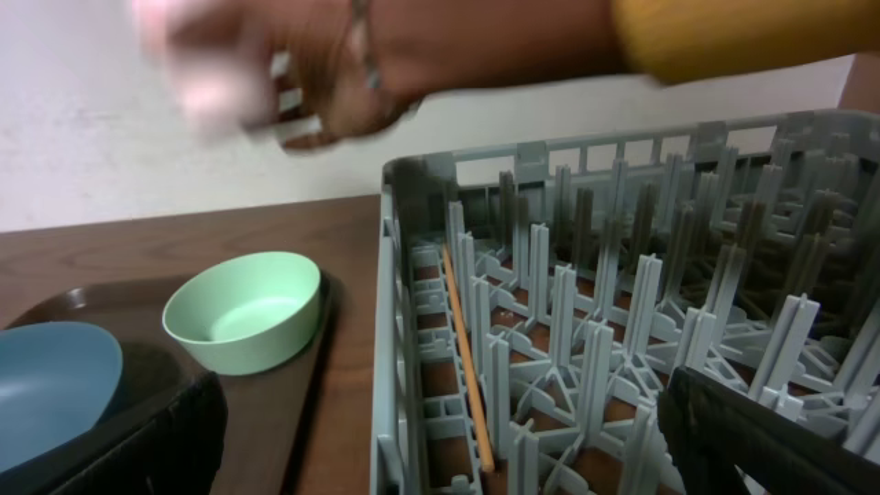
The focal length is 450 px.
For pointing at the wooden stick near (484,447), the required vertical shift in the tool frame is down.
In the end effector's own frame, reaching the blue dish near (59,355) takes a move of 11.4 inches to the left, 5.8 inches down and 7.9 inches forward.
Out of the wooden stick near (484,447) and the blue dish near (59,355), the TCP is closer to the wooden stick.
